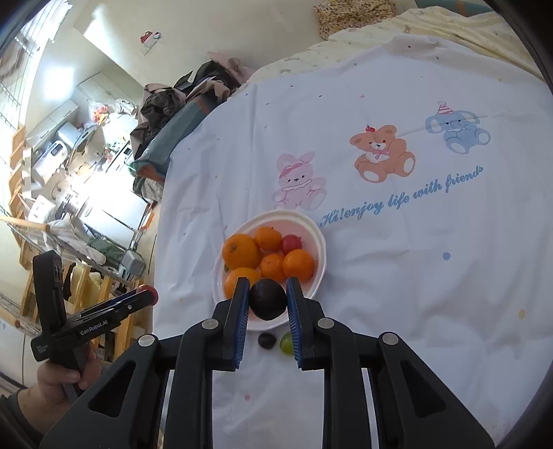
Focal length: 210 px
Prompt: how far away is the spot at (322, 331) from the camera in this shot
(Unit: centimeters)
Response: 7.3

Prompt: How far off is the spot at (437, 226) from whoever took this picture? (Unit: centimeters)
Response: 20.2

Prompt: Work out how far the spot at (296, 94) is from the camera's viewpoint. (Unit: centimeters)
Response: 55.9

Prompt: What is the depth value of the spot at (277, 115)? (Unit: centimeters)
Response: 53.5

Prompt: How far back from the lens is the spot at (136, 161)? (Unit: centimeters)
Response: 49.9

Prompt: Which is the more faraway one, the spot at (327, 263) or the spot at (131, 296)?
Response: spot at (327, 263)

